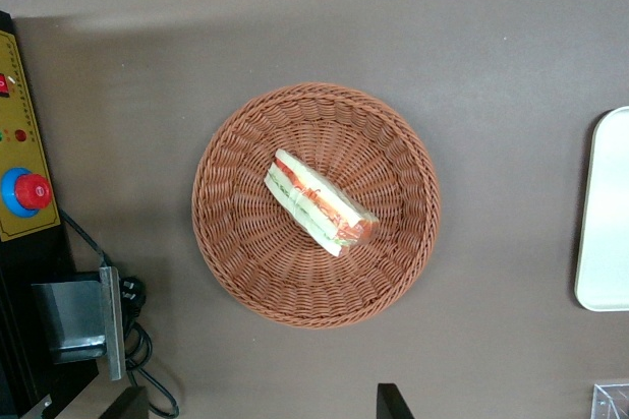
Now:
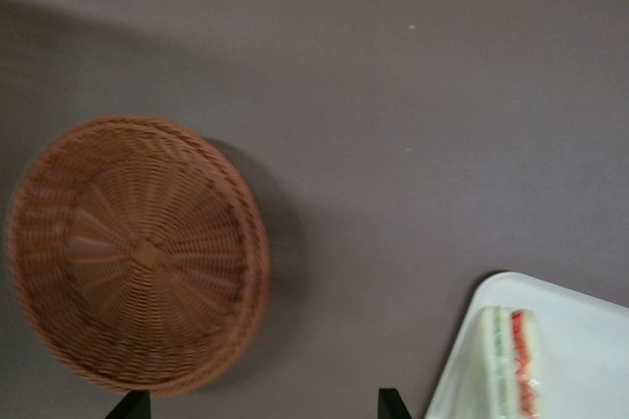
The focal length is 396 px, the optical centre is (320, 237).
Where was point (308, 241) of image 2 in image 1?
[442, 147]
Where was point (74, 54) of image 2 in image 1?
[178, 61]
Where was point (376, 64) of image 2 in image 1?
out of view
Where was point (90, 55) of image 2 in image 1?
[193, 57]
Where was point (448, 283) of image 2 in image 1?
[567, 137]
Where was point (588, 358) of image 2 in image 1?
out of view
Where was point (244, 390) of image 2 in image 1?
[424, 290]
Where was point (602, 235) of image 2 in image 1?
out of view
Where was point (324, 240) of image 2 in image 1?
[455, 141]
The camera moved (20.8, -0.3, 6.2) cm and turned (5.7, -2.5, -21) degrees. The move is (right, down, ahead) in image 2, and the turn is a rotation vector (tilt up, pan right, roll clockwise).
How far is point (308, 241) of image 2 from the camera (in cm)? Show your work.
Match in image 1: (442, 147)
Lens distortion: small
Without the rotation = (442, 147) rotated by (-5.7, 2.5, 21) degrees = (477, 238)
Shift in x = 477 − 308 = 169 px
Pixels from centre = 477 − 320 = 157 px
Depth = (focal length × move right − pixels from centre × move ahead) / shift = (396 × 20.8 − 157 × 6.2) / 169 = (8236.8 − 973.4) / 169 = 7263.4 / 169 = 43.0 cm
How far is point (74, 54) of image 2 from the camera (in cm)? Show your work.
Match in image 1: (178, 61)
Lens distortion: small
Without the rotation = (178, 61) rotated by (-5.7, 2.5, 21) degrees = (264, 74)
Shift in x = 264 − 74 = 190 px
Pixels from centre = 264 − 320 = -56 px
Depth = (focal length × move right − pixels from centre × move ahead) / shift = (396 × 20.8 − (-56) × 6.2) / 190 = (8236.8 − (-347.2)) / 190 = 8584 / 190 = 45.2 cm
